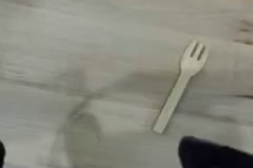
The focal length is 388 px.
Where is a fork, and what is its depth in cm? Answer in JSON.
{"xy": [179, 87], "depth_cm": 44.0}
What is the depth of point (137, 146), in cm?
45.0
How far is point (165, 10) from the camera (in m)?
0.439
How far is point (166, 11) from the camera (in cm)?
43.9
